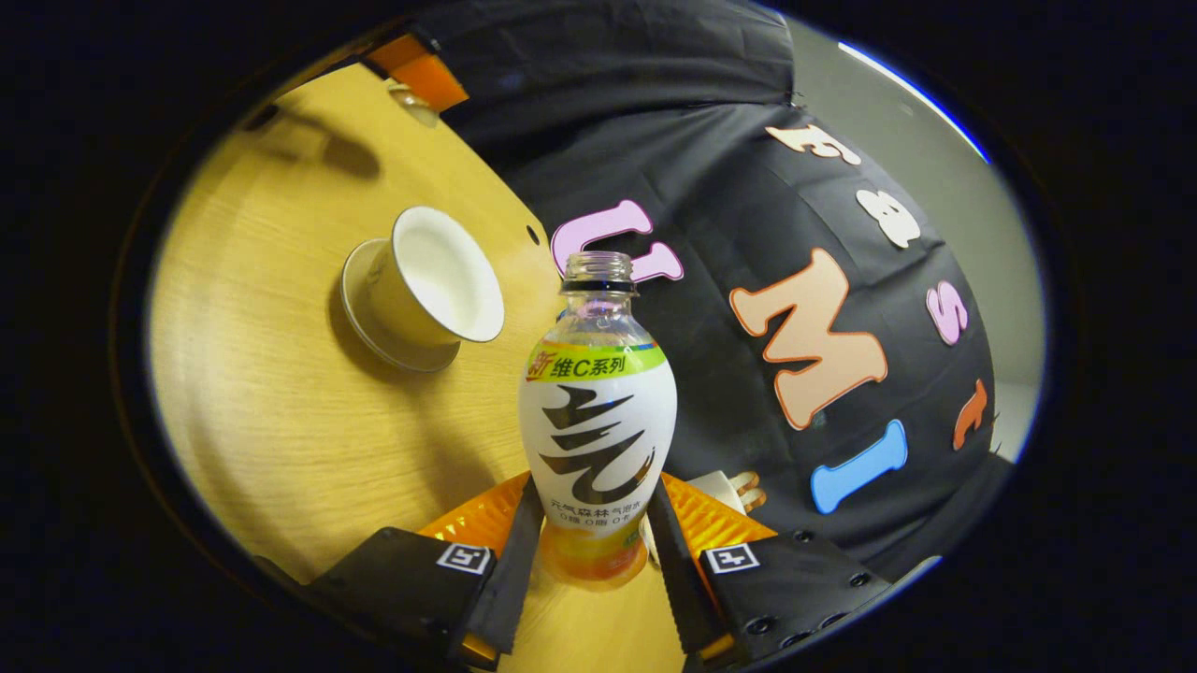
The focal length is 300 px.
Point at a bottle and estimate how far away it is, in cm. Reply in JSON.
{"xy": [596, 386], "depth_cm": 9.0}
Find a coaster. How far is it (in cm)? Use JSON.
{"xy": [396, 347], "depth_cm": 13.6}
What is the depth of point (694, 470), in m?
0.602
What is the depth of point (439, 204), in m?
0.351
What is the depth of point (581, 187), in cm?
80.8
